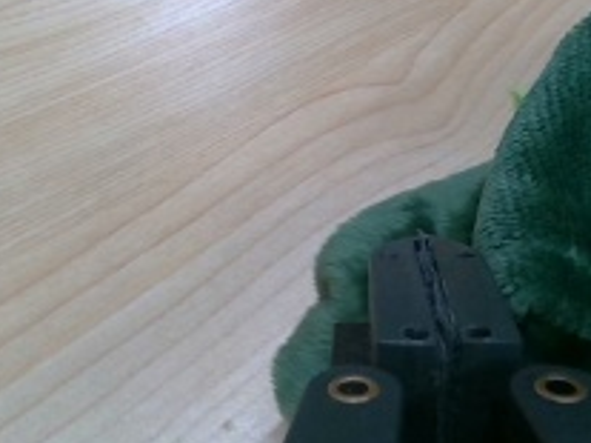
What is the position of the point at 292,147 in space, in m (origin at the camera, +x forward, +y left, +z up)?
(0.211, 0.000, 0.025)

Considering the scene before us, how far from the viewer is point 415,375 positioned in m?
0.076

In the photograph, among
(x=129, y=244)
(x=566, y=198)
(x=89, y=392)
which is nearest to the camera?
(x=566, y=198)

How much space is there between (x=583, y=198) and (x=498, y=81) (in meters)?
0.161

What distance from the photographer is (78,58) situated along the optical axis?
8.90 inches

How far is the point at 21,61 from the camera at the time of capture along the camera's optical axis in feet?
0.734

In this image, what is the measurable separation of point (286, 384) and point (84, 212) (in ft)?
0.354

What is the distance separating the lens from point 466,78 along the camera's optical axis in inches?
9.27

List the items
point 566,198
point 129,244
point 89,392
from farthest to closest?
point 129,244 > point 89,392 > point 566,198

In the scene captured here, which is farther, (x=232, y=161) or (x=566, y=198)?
(x=232, y=161)

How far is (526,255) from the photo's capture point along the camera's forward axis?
0.090 metres

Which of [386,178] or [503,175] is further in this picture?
[386,178]

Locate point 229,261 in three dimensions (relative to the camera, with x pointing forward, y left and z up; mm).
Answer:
(186, 19, -12)

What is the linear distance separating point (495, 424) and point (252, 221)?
0.418 feet

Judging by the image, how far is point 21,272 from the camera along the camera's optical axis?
18.0 centimetres

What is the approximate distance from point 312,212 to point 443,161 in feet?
0.168

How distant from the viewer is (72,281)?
18.0 cm

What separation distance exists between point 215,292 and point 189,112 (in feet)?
0.225

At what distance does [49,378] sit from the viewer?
165 mm

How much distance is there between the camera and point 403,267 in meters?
0.093

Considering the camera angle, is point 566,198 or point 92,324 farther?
point 92,324

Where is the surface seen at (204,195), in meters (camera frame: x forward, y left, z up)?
(0.199, 0.028, 0.008)

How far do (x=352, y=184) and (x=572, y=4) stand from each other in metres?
0.145
